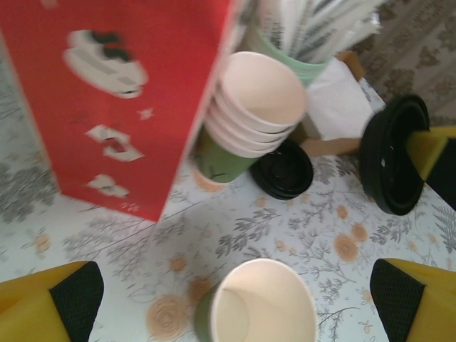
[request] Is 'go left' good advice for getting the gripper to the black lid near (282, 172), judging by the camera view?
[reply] No.
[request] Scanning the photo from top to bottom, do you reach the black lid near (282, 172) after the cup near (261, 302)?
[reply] No.
